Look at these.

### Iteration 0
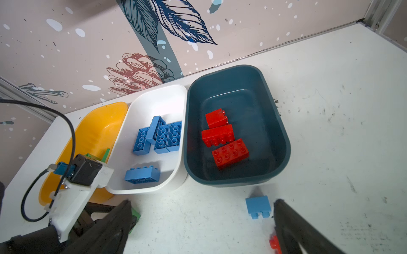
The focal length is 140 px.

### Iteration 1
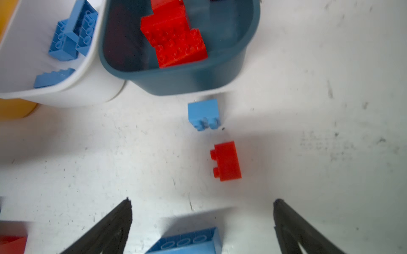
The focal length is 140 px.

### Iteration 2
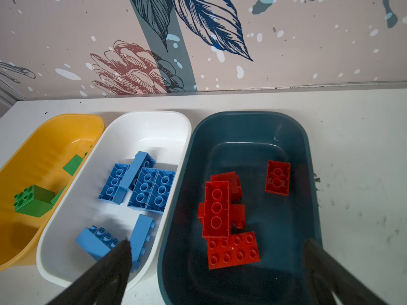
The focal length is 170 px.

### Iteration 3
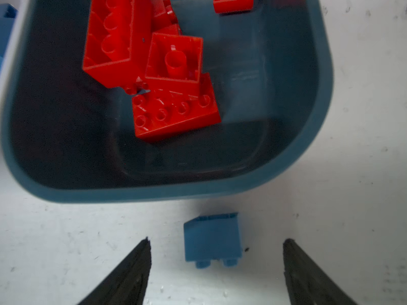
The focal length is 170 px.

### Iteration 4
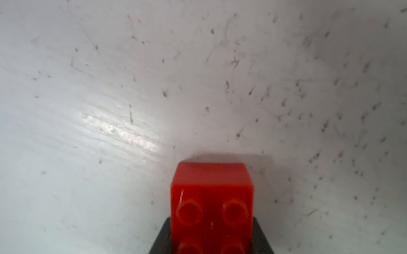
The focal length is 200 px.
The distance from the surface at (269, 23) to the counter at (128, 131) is eight centimetres.
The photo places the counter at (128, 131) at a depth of nine centimetres.
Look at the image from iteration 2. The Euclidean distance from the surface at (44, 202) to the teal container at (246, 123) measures thirty-seven centimetres.
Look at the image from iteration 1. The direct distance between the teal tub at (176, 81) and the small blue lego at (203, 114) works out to four centimetres.
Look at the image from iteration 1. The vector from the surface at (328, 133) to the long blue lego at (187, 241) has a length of seventeen centimetres.
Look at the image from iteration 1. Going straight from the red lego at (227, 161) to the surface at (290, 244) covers six centimetres.
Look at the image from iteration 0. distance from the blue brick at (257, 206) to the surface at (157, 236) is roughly eighteen centimetres
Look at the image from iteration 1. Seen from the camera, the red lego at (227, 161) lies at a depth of thirteen centimetres.
